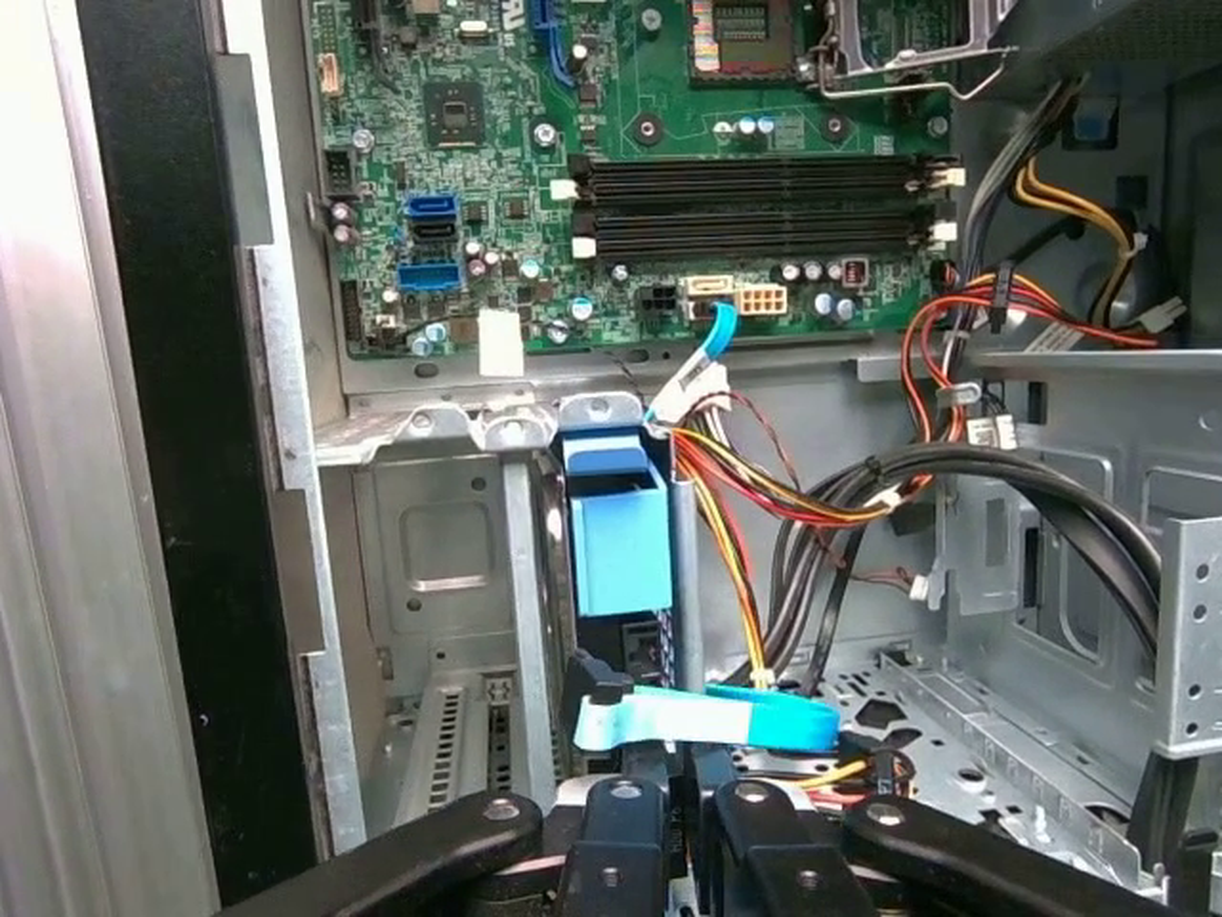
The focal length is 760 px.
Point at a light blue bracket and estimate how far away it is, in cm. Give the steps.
Pixel: (617, 488)
Opposite edges: (611, 432), (628, 611)
Size in pixels = √((628 − 611)² + (611 − 432)²) = 180 px
Actual size ≈ 4.0 cm
Distance = focal length × actual size ÷ size in pixels = 760 × 4.0 ÷ 180 = 16.9 cm
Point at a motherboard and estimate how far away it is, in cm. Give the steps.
Pixel: (600, 170)
Opposite edges: (323, 179), (953, 179)
Size in pixels = 953 − 323 = 630 px
Actual size ≈ 24.1 cm
Distance = focal length × actual size ÷ size in pixels = 760 × 24.1 ÷ 630 = 29.1 cm
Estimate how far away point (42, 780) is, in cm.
31.2
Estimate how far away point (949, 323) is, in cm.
31.4
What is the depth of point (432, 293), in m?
0.287
